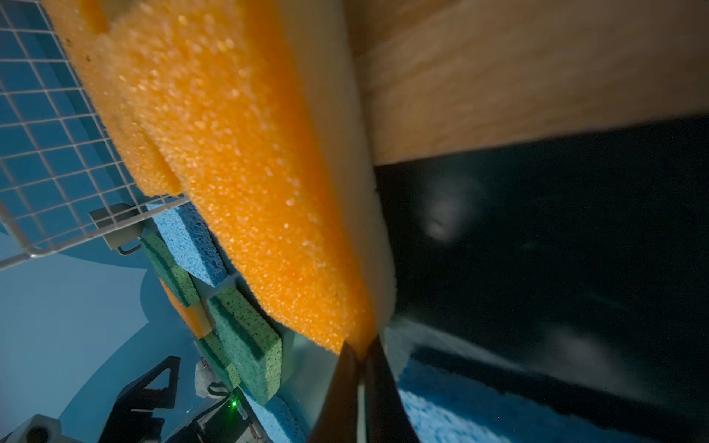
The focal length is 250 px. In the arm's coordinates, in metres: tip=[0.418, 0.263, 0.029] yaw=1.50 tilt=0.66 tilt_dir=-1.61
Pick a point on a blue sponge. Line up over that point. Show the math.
Blue sponge: pixel (180, 223)
Going straight down, the gripper lands at: (378, 323)
Gap right in the picture ≈ -0.176 m
Gap up in the picture ≈ -0.010 m, after correcting for the viewing angle (in raw pixels, the point is above the landing spot)
Picture right, in the arm's axes = (cos(yaw), sin(yaw)) = (cos(1.50), sin(1.50)) = (0.071, 0.997)
Picture up, in the arm's axes = (-sin(yaw), cos(yaw)) = (-0.997, 0.071)
Move = gap right * picture right + gap up * picture up = -0.176 * (0.071, 0.997) + (-0.010) * (-0.997, 0.071) = (-0.003, -0.176) m
Goal = tip + move = (0.418, 0.263) + (-0.003, -0.176) = (0.415, 0.087) m
Length of the move = sqrt((-0.003)^2 + (-0.176)^2) = 0.176 m
Lined up already (within 0.02 m)? 0.176 >= 0.02, so no
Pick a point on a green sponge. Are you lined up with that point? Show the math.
Green sponge: pixel (175, 277)
Going straight down, the gripper lands at: (378, 323)
Gap right in the picture ≈ -0.307 m
Gap up in the picture ≈ -0.138 m, after correcting for the viewing angle (in raw pixels, the point is above the landing spot)
Picture right, in the arm's axes = (cos(yaw), sin(yaw)) = (cos(1.50), sin(1.50)) = (0.071, 0.997)
Picture up, in the arm's axes = (-sin(yaw), cos(yaw)) = (-0.997, 0.071)
Move = gap right * picture right + gap up * picture up = -0.307 * (0.071, 0.997) + (-0.138) * (-0.997, 0.071) = (0.116, -0.316) m
Goal = tip + move = (0.418, 0.263) + (0.116, -0.316) = (0.534, -0.053) m
Length of the move = sqrt(0.116^2 + (-0.316)^2) = 0.337 m
Lined up (within 0.02 m)? 0.337 >= 0.02, so no
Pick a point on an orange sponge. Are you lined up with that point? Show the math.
Orange sponge: pixel (77, 17)
Going straight down, the gripper lands at: (378, 323)
Gap right in the picture ≈ -0.116 m
Gap up in the picture ≈ 0.106 m
Picture right, in the arm's axes = (cos(yaw), sin(yaw)) = (cos(1.50), sin(1.50)) = (0.071, 0.997)
Picture up, in the arm's axes = (-sin(yaw), cos(yaw)) = (-0.997, 0.071)
Move = gap right * picture right + gap up * picture up = -0.116 * (0.071, 0.997) + 0.106 * (-0.997, 0.071) = (-0.114, -0.108) m
Goal = tip + move = (0.418, 0.263) + (-0.114, -0.108) = (0.304, 0.155) m
Length of the move = sqrt((-0.114)^2 + (-0.108)^2) = 0.157 m
Lined up (within 0.02 m)? 0.157 >= 0.02, so no
